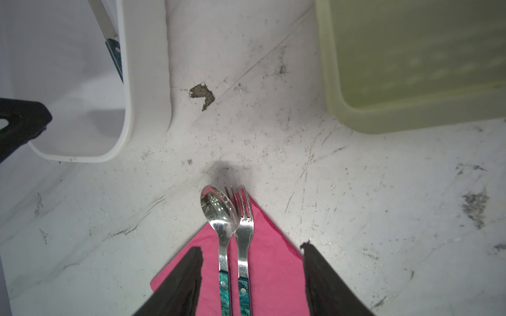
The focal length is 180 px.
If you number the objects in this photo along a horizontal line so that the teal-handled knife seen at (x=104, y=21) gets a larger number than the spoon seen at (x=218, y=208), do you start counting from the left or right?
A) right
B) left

A

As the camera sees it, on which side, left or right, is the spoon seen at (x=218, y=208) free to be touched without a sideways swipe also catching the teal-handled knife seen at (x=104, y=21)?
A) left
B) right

B

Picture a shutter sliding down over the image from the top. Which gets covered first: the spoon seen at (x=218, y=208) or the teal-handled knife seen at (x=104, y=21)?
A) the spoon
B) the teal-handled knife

B

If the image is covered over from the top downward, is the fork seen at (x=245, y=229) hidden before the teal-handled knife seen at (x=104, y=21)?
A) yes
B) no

B

